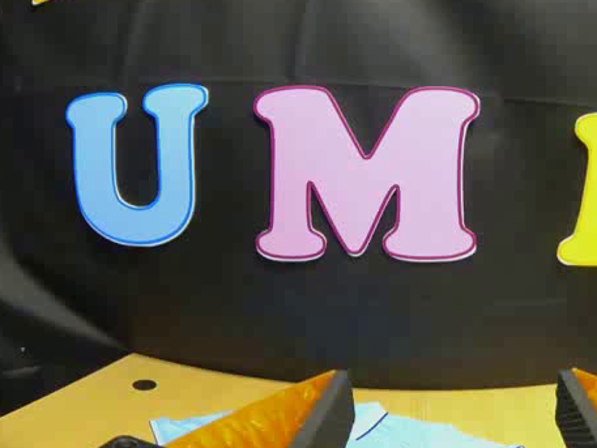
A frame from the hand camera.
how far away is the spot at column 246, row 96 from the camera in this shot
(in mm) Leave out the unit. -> 683
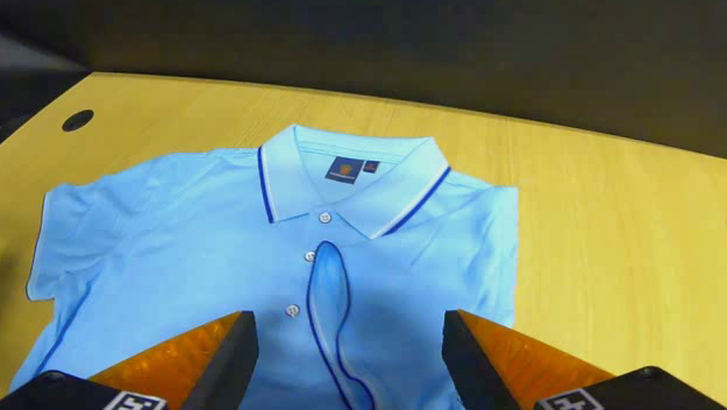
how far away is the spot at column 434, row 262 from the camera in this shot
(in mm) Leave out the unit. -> 268
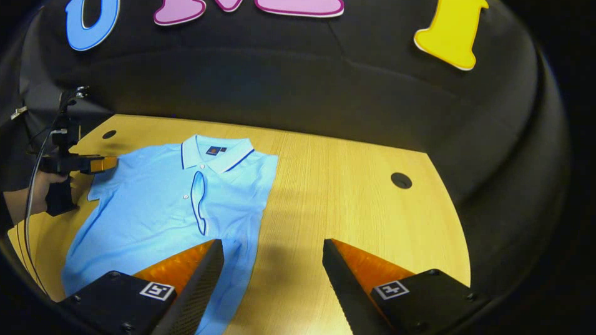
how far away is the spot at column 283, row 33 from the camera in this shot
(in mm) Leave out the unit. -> 281
